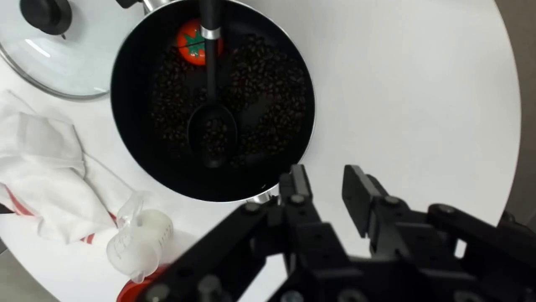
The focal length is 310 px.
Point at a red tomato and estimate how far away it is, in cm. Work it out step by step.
Position in the image: (194, 41)
Opposite edges: (189, 21), (192, 63)
Size in the image = √((192 − 189)² + (63 − 21)²) = 42 px
Actual size ≈ 5.1 cm
Distance from the camera = focal length × actual size ÷ size in the image = 310 × 5.1 ÷ 42 = 37.6 cm
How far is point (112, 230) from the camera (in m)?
0.569
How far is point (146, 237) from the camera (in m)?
0.487
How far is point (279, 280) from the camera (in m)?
0.575
